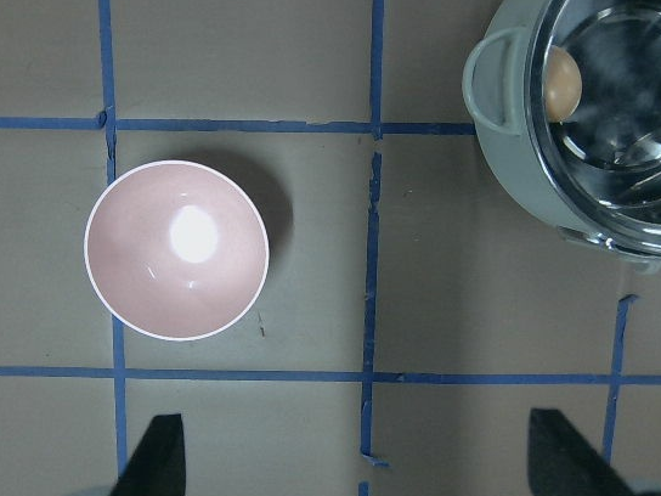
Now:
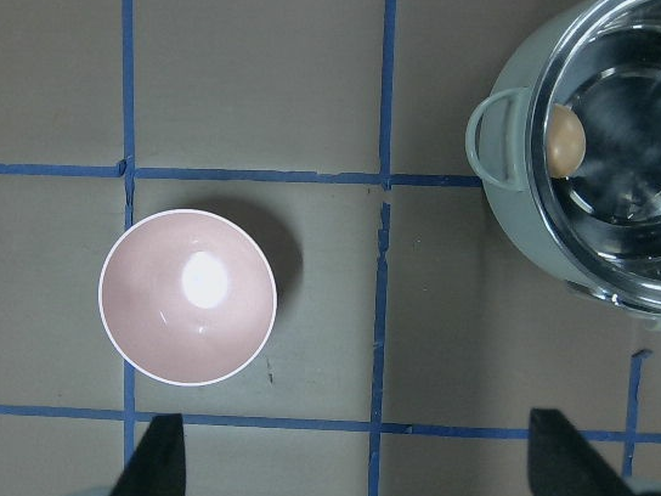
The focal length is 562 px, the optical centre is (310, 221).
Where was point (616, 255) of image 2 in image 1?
[610, 201]
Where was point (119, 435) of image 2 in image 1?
[110, 393]
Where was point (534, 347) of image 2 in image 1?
[524, 294]
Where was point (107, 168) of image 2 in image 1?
[87, 120]
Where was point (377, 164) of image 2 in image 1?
[367, 113]
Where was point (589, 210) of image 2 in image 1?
[582, 156]
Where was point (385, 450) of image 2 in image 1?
[378, 399]
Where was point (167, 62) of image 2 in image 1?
[146, 6]
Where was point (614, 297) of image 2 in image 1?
[608, 241]
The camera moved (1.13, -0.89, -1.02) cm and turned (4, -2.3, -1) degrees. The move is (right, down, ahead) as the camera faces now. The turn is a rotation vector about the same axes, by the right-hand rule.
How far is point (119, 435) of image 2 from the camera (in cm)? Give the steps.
In image 1: (110, 393)
Lens distortion: small
Corrected for the turn = (110, 393) rotated by (-4, 2.3, 1) degrees = (127, 431)
Disparity in x = 127 - 119 = 8 px, too small to triangulate
Depth ≈ 55.4 cm
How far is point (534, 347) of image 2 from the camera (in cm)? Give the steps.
In image 1: (524, 294)
Lens distortion: small
Corrected for the turn = (524, 294) rotated by (-4, 2.3, 1) degrees = (551, 340)
Disparity in x = 551 - 534 = 17 px
Pixels from centre = 551 - 310 = 241 px
Depth = (focal length · move right - pixels from centre · move ahead) / disparity = (562 · 1.13 - 241 · (-1.02)) / 17 = (635.06 - (-245.82)) / 17 = 880.88 / 17 = 51.8 cm
